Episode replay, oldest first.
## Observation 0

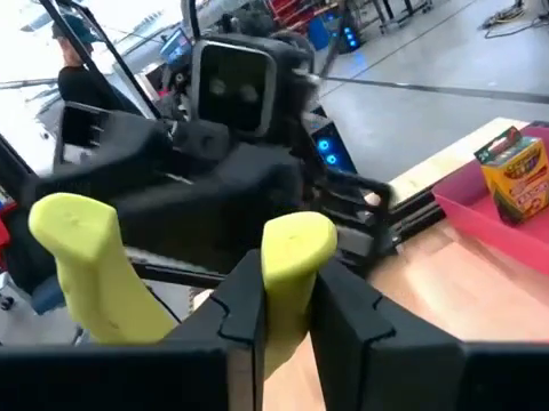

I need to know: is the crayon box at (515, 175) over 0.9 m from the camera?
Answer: no
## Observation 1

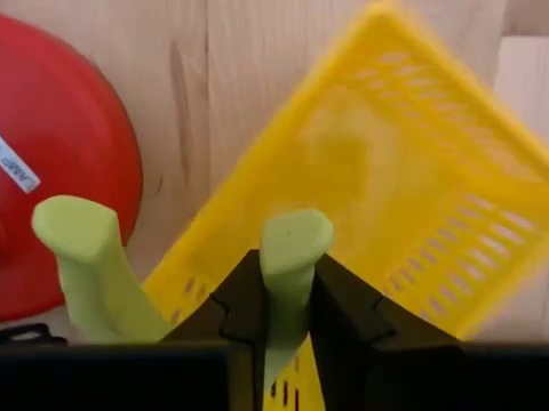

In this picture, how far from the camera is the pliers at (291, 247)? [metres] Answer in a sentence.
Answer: The depth of the pliers at (291, 247) is 0.09 m.
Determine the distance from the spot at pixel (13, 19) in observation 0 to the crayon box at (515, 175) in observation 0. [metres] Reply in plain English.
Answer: Straight-line distance, the spot at pixel (13, 19) in observation 0 to the crayon box at (515, 175) in observation 0: 5.28 m.
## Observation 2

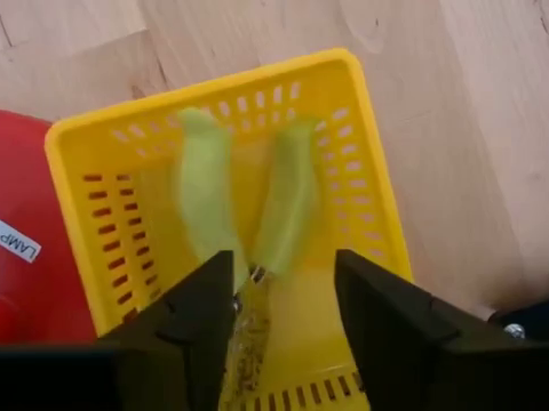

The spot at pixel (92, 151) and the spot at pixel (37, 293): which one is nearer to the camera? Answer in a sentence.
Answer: Of the two, the spot at pixel (92, 151) and the spot at pixel (37, 293), the one nearest the camera is the spot at pixel (92, 151).
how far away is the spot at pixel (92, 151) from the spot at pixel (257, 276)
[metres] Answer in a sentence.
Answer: Measured point to point, the spot at pixel (257, 276) and the spot at pixel (92, 151) are 0.08 m apart.
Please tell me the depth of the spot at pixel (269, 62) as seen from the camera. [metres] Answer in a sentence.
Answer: The spot at pixel (269, 62) is at a depth of 0.18 m.
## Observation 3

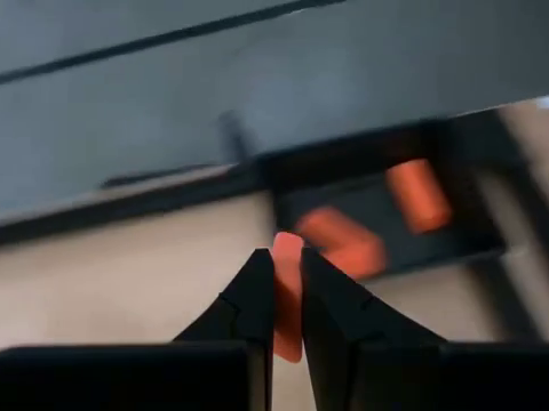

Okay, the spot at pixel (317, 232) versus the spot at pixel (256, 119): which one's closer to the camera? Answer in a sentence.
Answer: Between the spot at pixel (317, 232) and the spot at pixel (256, 119), the one closer to the camera is the spot at pixel (317, 232).
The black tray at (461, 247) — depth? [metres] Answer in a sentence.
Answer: From the lens, the black tray at (461, 247) is about 0.29 m away.
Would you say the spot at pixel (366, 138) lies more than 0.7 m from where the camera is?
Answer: no
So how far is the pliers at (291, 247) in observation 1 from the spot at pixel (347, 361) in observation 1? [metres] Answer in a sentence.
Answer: The Euclidean distance from the pliers at (291, 247) in observation 1 to the spot at pixel (347, 361) in observation 1 measures 0.03 m.
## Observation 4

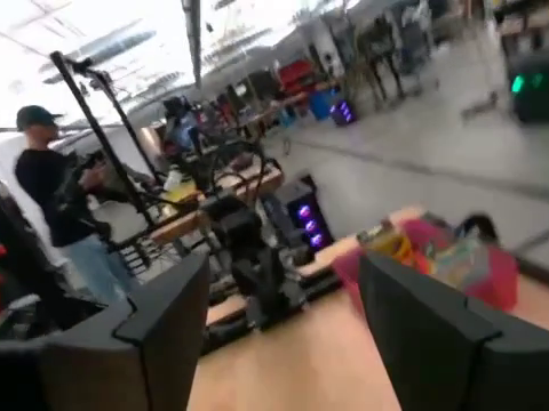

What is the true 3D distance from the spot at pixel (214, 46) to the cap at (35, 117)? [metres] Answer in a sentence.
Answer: A straight line from the spot at pixel (214, 46) to the cap at (35, 117) would be 3.47 m long.
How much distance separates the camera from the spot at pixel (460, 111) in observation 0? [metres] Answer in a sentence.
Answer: The spot at pixel (460, 111) in observation 0 has a depth from the camera of 2.69 m.
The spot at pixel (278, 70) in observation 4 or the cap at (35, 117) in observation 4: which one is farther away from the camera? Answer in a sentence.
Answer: As for the spot at pixel (278, 70) in observation 4 and the cap at (35, 117) in observation 4, the farther away is the spot at pixel (278, 70) in observation 4.
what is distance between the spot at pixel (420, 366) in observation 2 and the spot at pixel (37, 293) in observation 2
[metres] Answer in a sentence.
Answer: A straight line from the spot at pixel (420, 366) in observation 2 to the spot at pixel (37, 293) in observation 2 would be 0.15 m long.
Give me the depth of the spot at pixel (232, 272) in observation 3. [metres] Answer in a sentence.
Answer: From the lens, the spot at pixel (232, 272) in observation 3 is about 0.30 m away.
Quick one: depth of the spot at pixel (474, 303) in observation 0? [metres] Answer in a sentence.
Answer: Relative to the camera, the spot at pixel (474, 303) in observation 0 sits at a depth of 0.46 m.
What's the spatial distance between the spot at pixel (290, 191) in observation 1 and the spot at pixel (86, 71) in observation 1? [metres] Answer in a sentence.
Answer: The Euclidean distance from the spot at pixel (290, 191) in observation 1 to the spot at pixel (86, 71) in observation 1 measures 0.11 m.
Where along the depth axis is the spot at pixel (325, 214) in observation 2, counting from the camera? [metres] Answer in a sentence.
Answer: The camera is separated from the spot at pixel (325, 214) in observation 2 by 0.17 m.
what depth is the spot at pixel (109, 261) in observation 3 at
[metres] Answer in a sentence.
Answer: From the look of it, the spot at pixel (109, 261) in observation 3 is 0.31 m from the camera.
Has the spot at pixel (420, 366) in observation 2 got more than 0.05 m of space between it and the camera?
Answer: yes
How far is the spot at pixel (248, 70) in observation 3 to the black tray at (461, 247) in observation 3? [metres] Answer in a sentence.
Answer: A straight line from the spot at pixel (248, 70) in observation 3 to the black tray at (461, 247) in observation 3 would be 1.30 m long.
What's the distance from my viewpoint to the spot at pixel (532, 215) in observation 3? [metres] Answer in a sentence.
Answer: The range from the camera to the spot at pixel (532, 215) in observation 3 is 0.29 m.
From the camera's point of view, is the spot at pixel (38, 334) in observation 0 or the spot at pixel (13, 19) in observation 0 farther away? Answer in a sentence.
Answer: Of the spot at pixel (13, 19) in observation 0 and the spot at pixel (38, 334) in observation 0, the one farther from the camera is the spot at pixel (13, 19) in observation 0.
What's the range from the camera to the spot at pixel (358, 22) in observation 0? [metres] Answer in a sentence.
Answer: Along the camera's viewing axis, the spot at pixel (358, 22) in observation 0 is 5.72 m out.
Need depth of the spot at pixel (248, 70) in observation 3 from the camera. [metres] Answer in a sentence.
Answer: Relative to the camera, the spot at pixel (248, 70) in observation 3 sits at a depth of 1.44 m.
